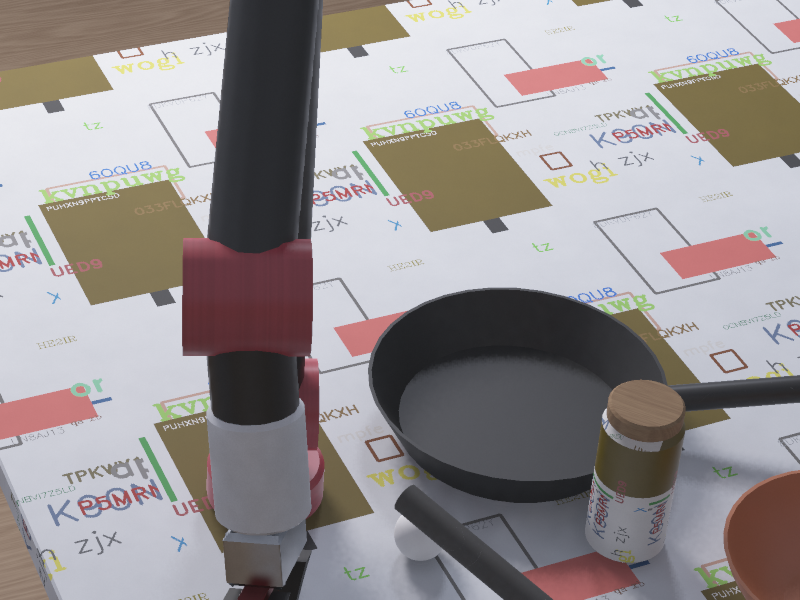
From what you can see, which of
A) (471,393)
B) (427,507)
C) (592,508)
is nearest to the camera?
(427,507)

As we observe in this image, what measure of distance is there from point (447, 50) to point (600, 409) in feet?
1.869

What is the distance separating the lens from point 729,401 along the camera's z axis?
1707 millimetres

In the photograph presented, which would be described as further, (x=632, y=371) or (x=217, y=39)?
(x=217, y=39)

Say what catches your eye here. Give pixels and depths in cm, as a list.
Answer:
- pan [521,389]: 176.7 cm

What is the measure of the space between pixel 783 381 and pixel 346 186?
48.5 cm

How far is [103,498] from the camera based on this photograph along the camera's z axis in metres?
1.642

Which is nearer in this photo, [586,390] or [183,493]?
[183,493]

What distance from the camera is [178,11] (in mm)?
3879

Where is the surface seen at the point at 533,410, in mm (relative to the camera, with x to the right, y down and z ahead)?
(108, 90, 1747)

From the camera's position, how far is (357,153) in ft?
6.675

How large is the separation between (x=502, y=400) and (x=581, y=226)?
26.8cm

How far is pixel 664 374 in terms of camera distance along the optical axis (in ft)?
5.672

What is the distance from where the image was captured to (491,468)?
1.689m

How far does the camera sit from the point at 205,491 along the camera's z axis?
5.428 feet

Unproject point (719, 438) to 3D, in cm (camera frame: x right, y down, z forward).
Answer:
(25.8, 11.2, 174.0)

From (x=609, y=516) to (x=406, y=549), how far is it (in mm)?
152

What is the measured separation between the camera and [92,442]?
5.548 ft
